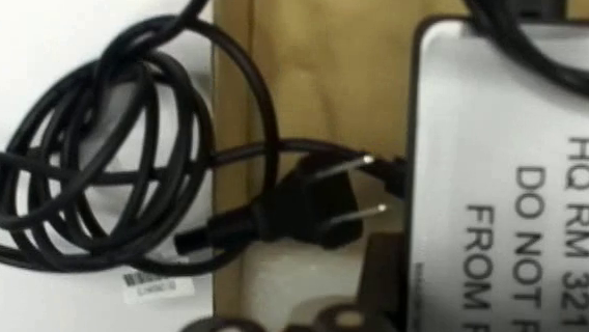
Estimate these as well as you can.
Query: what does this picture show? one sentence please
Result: a coiled black cord and a two-prong plug lie next to a black device with a big printed white label.
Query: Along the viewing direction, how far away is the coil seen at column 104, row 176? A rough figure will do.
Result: 10 inches
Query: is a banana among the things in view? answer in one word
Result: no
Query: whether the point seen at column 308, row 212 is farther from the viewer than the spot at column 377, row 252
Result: yes
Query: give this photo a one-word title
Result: cables
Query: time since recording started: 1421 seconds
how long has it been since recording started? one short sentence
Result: it has been 1421 seconds since recording started.
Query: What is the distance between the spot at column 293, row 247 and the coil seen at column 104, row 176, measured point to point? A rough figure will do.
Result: 3 inches
